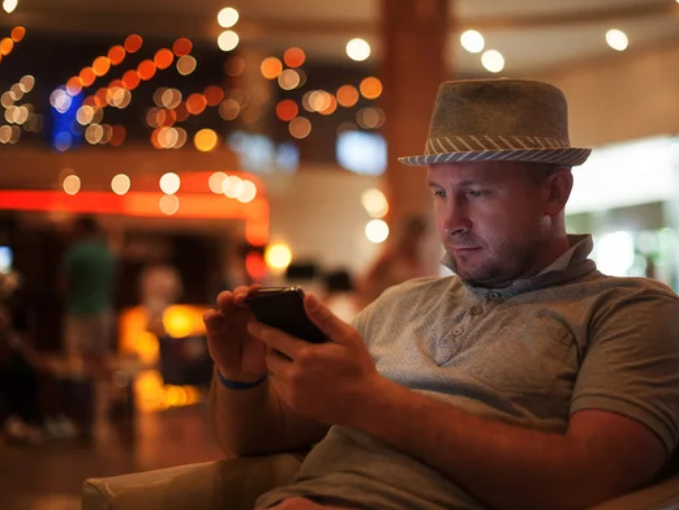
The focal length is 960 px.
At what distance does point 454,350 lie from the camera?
1609mm

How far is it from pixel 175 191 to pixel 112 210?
32.2 inches

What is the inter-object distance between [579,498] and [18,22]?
2.44 m

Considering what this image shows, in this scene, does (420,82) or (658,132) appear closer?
(420,82)

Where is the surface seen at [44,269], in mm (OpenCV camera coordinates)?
(-3534, 172, 11578)

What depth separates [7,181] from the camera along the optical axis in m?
10.9

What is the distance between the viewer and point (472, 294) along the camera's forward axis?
1.71m

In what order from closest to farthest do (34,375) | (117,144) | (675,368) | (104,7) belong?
(675,368) < (34,375) < (104,7) < (117,144)

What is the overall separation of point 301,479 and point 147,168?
10422 mm

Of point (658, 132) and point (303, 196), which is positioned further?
point (303, 196)

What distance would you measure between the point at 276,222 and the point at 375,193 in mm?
1451

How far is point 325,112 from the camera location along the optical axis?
12627 millimetres

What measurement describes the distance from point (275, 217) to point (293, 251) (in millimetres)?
508

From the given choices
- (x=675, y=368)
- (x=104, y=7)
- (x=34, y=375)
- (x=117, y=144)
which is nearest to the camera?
(x=675, y=368)

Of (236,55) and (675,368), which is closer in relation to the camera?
(675,368)

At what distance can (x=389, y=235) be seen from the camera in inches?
270

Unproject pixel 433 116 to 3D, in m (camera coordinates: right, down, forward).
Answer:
(0.17, -0.25, 1.72)

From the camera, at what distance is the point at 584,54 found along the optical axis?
10951 millimetres

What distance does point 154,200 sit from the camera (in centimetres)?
1226

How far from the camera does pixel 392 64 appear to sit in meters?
6.81

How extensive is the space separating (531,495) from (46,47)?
2.99 metres

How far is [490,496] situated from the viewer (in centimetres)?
138

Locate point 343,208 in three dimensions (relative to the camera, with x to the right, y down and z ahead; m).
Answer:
(0.05, -0.63, 12.80)
